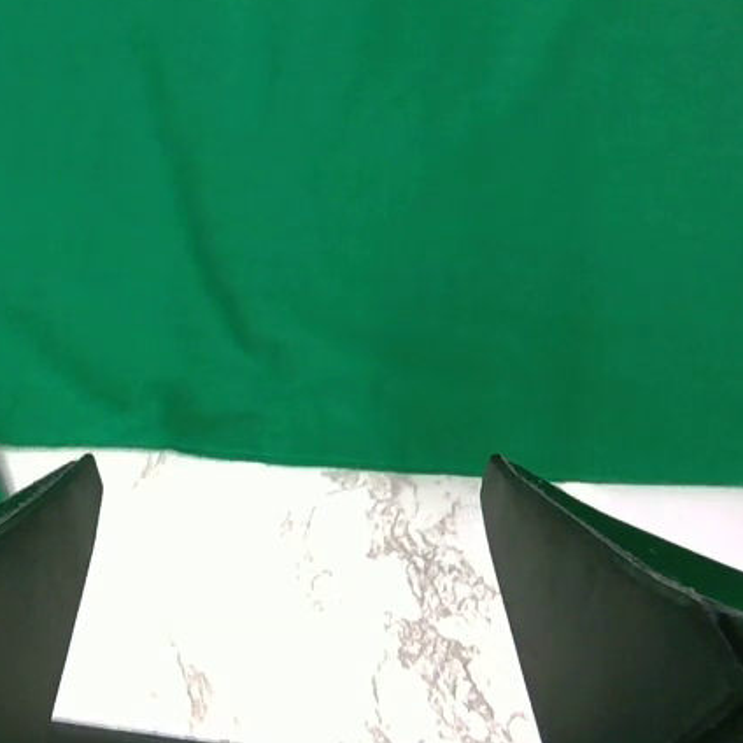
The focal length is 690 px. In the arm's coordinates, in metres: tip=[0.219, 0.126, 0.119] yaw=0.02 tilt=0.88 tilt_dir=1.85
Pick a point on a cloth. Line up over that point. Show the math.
Cloth: pixel (426, 218)
Going straight down, the gripper lands at: (376, 430)
Offset right in the picture ≈ 0.019 m
Offset up in the picture ≈ 0.076 m
Picture right, in the arm's axes = (cos(yaw), sin(yaw)) = (cos(0.02), sin(0.02)) = (1.000, 0.020)
Picture up, in the arm's axes = (-sin(yaw), cos(yaw)) = (-0.020, 1.000)
Move = offset right · picture right + offset up · picture up = 0.019 · (1.000, 0.020) + 0.076 · (-0.020, 1.000) = (0.017, 0.076) m
Target = tip + move = (0.219, 0.126) + (0.017, 0.076) = (0.236, 0.202) m
Distance to move = √(0.017² + 0.076²) = 0.078 m
Lined up before the move (within 0.02 m)? 0.078 ≥ 0.02, so no
